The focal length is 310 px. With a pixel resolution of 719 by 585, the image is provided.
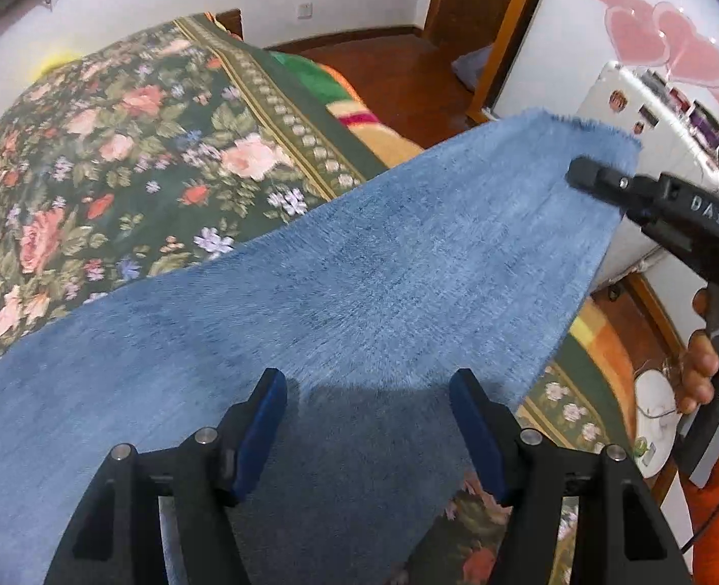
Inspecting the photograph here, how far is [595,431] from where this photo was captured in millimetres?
136

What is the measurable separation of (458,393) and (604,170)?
6.71 inches

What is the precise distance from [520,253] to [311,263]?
0.368 feet

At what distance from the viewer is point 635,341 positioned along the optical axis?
890 mm

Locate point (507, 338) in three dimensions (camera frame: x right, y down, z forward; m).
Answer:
(0.069, 0.021, 0.132)

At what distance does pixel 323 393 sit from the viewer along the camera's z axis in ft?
0.403

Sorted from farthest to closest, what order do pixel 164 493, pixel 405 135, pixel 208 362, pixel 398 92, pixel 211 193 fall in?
pixel 398 92
pixel 405 135
pixel 211 193
pixel 208 362
pixel 164 493

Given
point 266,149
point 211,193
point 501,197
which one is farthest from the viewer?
point 266,149

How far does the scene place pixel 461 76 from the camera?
126.4 cm

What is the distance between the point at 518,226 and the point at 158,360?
20.4 cm

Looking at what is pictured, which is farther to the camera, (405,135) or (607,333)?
(405,135)

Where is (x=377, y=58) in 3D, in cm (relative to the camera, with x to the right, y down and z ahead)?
(8.6, -127.6, 135.7)

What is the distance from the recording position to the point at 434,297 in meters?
0.146

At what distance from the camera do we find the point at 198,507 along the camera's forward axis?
0.048 meters

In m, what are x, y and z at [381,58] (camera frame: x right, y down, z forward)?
(0.108, -1.282, 1.362)

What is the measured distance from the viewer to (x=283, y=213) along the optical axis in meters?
0.205

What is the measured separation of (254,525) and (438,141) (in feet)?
4.018

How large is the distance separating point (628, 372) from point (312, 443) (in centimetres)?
22.0

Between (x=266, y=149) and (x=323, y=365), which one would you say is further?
(x=266, y=149)

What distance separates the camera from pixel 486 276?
0.488 ft

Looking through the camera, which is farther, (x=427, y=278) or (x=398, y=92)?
(x=398, y=92)

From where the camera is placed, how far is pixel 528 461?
61mm

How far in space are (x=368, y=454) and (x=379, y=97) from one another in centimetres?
139.2
